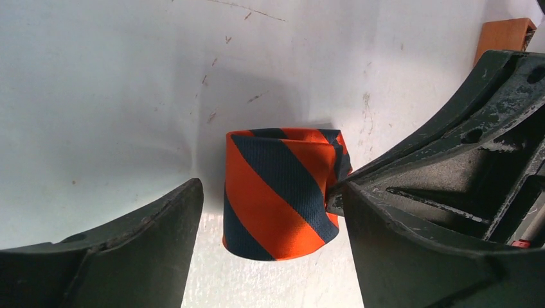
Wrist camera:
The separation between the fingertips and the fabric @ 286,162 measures 19 mm.
